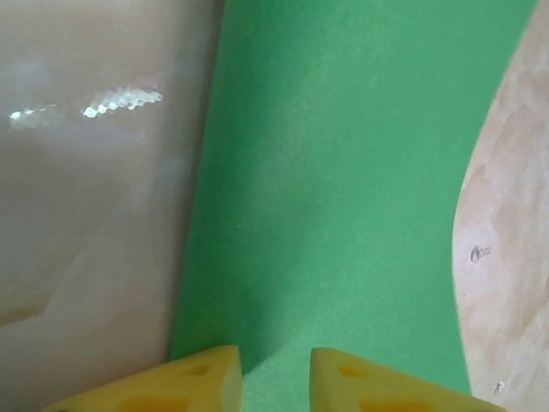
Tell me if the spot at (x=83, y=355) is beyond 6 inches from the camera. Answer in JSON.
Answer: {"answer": false}
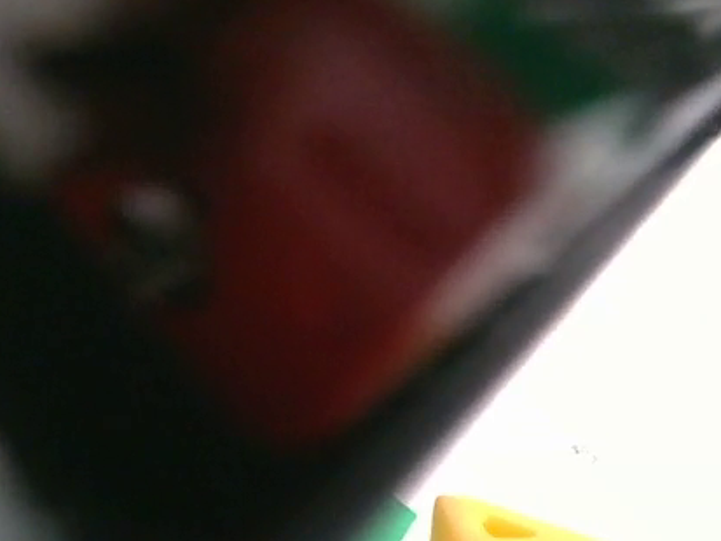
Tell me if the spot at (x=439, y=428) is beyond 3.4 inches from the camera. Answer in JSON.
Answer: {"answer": true}
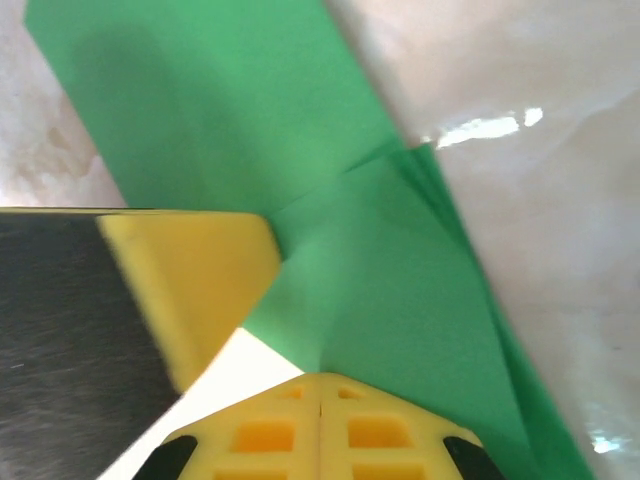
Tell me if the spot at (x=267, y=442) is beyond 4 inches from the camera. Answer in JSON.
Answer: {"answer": false}
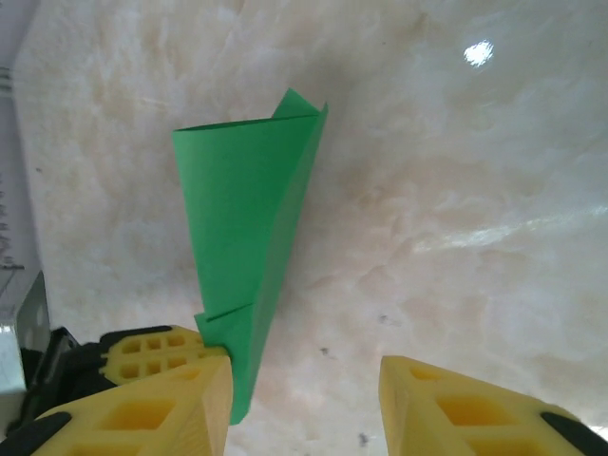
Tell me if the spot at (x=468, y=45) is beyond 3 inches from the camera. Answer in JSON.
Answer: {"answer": true}
